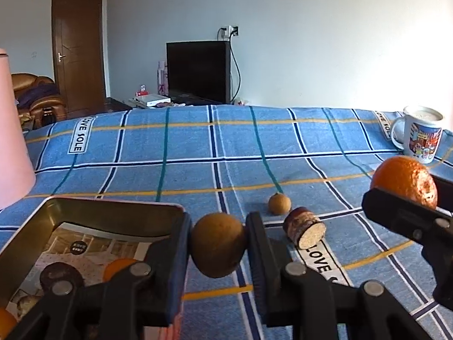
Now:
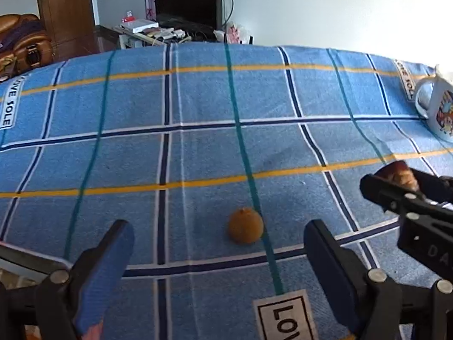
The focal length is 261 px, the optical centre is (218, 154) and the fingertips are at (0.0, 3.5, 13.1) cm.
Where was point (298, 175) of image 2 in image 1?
[307, 183]
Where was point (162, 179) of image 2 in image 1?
[218, 186]
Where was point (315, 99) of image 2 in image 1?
[315, 142]
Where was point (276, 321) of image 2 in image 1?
[308, 252]
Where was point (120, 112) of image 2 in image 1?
[178, 148]
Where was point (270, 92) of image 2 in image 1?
[283, 138]
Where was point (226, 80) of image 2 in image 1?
[253, 130]
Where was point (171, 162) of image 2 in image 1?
[221, 178]
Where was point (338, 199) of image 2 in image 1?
[337, 195]
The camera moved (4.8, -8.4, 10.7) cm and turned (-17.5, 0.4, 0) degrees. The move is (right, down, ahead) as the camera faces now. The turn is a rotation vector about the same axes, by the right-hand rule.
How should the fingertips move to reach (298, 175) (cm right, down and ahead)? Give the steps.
Same point in image 1: (307, 183)
Lens distortion: small
With the camera's turn undone = (307, 183) rotated by (17.5, -0.4, 0) degrees = (306, 103)
Parallax in y = 103 - 175 = -72 px
Pixels from centre = 103 - 154 = -51 px
Depth = (focal length * move down - pixels from centre * move ahead) / parallax = (261 * (-8.4) - (-51) * 10.7) / (-72) = (-2192.4 - (-545.7)) / (-72) = -1646.7 / (-72) = 22.9 cm
Right of the camera: about 7.3 cm
Down from the camera: about 1.9 cm
Offset = (right, down, depth) - fingertips = (7.3, 1.9, 22.9) - (0.0, 3.5, 13.1) = (7.3, -1.6, 9.8) cm
Between the fingers? no
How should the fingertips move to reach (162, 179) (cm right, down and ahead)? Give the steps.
Same point in image 1: (218, 186)
Lens distortion: small
With the camera's turn undone = (218, 186) rotated by (17.5, -0.4, 0) degrees = (216, 106)
Parallax in y = 106 - 179 = -73 px
Pixels from centre = 106 - 154 = -48 px
Depth = (focal length * move down - pixels from centre * move ahead) / parallax = (261 * (-8.4) - (-48) * 10.7) / (-73) = (-2192.4 - (-513.6)) / (-73) = -1678.8 / (-73) = 23.0 cm
Right of the camera = (x - centre x) * depth / focal length = (162 - 218) * 23.0 / 261 = -4.9 cm
Down from the camera = (y - centre y) * depth / focal length = (179 - 154) * 23.0 / 261 = 2.2 cm
Offset = (right, down, depth) - fingertips = (-4.9, 2.2, 23.0) - (0.0, 3.5, 13.1) = (-4.9, -1.3, 9.9) cm
Between the fingers? no
